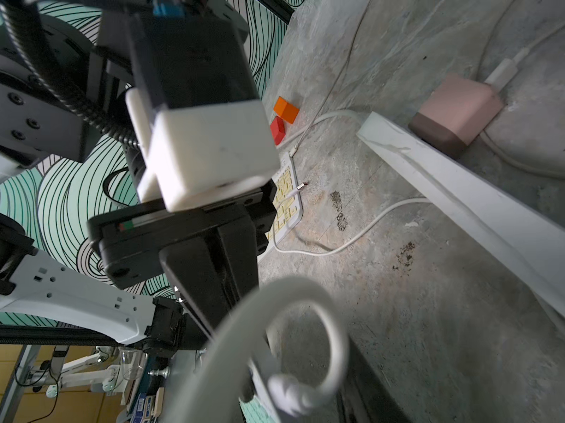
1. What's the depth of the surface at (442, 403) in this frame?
5.8 in.
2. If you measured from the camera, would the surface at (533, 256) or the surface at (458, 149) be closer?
The surface at (533, 256).
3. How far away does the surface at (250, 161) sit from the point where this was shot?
2.7 in.
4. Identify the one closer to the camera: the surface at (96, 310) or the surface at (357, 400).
The surface at (357, 400).
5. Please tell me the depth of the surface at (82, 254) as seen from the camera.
26.1 in.
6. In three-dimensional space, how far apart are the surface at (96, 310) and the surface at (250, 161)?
17.0 in.
